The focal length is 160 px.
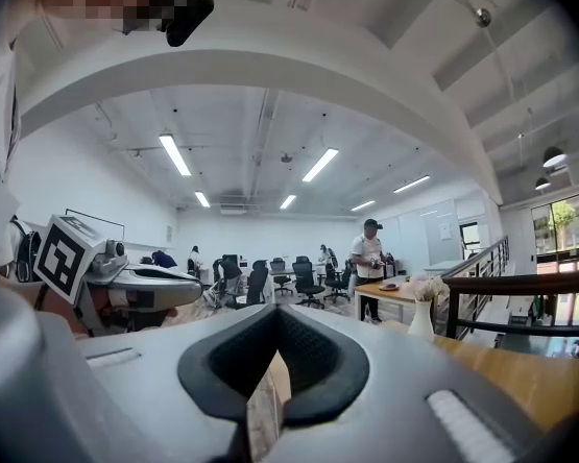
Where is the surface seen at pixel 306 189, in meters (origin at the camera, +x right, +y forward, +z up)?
(0.632, 5.739, 1.568)

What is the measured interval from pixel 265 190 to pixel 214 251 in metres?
2.89

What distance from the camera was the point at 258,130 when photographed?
2413 mm

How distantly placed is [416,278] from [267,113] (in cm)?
290.0

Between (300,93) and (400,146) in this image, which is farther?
(400,146)

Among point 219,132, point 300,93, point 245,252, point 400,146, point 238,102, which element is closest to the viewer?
point 300,93

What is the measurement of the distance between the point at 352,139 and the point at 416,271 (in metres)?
4.64

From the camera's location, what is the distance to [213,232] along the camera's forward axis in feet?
17.66

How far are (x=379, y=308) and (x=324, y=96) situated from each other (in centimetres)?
349.4

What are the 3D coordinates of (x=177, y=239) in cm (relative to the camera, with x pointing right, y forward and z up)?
(-409.4, 502.1, -32.3)

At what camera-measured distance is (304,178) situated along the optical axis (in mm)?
3310

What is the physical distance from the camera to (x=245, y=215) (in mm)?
5728

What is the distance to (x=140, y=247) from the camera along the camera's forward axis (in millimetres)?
3008

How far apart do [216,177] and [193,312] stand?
3.45 metres

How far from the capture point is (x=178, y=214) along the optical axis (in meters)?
5.15

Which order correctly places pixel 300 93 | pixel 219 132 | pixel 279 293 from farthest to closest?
pixel 279 293 → pixel 219 132 → pixel 300 93

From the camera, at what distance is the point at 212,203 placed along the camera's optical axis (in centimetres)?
473.8

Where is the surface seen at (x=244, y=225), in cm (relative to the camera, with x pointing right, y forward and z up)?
(-165.4, 566.3, 20.5)

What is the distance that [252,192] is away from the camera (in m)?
5.21

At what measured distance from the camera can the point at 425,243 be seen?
4243 millimetres

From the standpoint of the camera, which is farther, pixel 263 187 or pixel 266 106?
pixel 263 187

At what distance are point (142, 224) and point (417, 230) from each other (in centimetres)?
813.7
